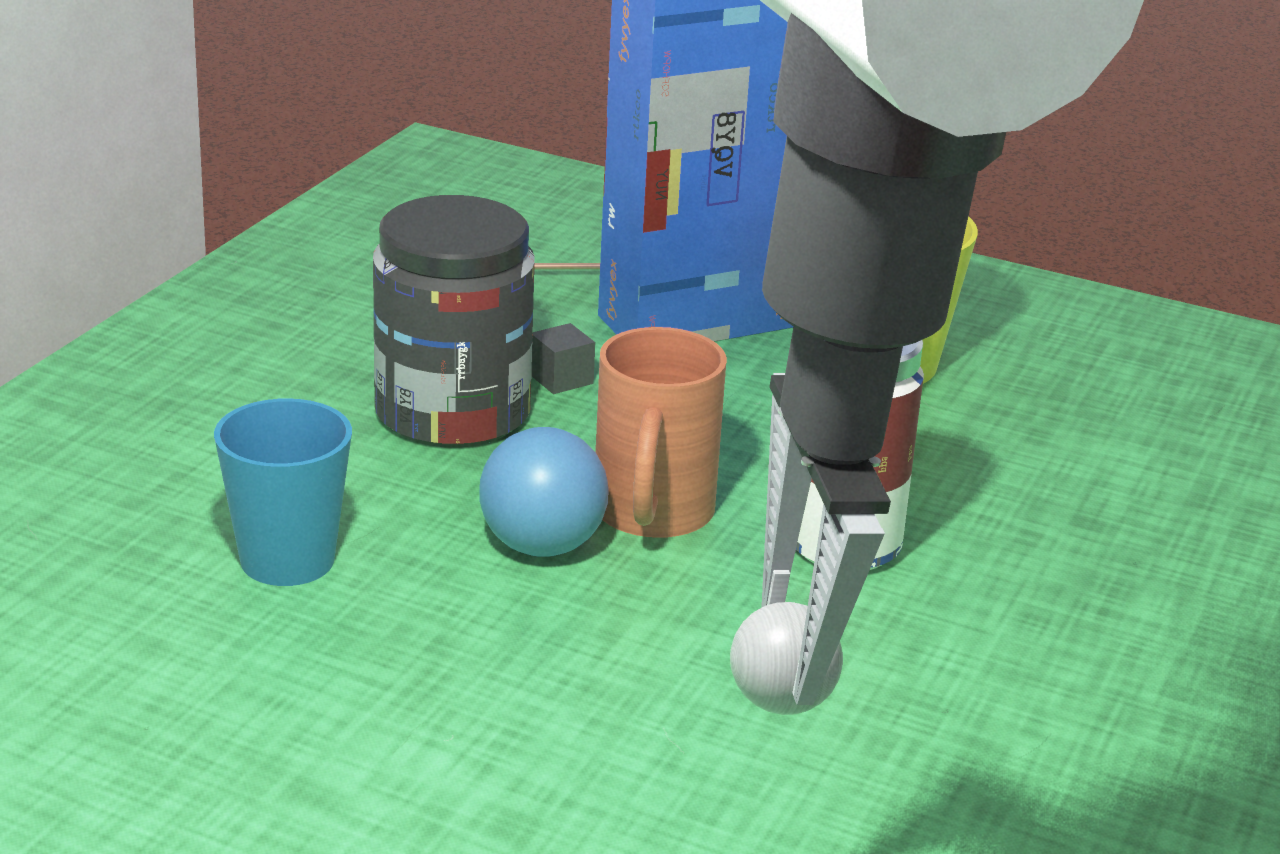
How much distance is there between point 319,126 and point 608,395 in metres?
2.950

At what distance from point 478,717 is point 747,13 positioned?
46.2cm

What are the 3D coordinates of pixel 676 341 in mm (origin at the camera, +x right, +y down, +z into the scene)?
(19, -46, 1215)

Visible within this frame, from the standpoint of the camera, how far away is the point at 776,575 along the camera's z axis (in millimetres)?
871

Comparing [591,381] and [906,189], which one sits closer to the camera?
[906,189]

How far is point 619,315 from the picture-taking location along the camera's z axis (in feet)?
4.565

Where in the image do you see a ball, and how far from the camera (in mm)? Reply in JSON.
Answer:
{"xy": [776, 658], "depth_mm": 845}

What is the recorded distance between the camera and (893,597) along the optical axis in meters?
1.164

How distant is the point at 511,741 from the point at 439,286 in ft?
0.936

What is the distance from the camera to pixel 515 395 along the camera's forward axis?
4.174ft

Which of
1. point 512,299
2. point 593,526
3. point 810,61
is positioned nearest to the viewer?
point 810,61

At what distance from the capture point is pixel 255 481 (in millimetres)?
1107

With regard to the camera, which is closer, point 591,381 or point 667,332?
point 667,332

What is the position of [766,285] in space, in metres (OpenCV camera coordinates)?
(0.043, -0.048, 0.777)

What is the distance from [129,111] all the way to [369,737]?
80.2 centimetres

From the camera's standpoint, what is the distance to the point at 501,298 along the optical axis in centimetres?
123.2

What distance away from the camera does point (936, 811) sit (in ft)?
3.333

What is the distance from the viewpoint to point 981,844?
99.8cm
